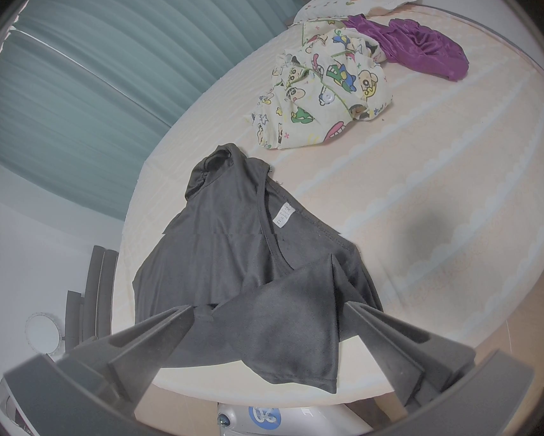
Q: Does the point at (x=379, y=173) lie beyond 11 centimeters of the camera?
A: yes
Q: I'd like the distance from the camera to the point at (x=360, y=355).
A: Roughly 11.5 centimeters from the viewpoint.
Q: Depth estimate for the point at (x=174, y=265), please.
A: I'd estimate 31.1 centimeters.
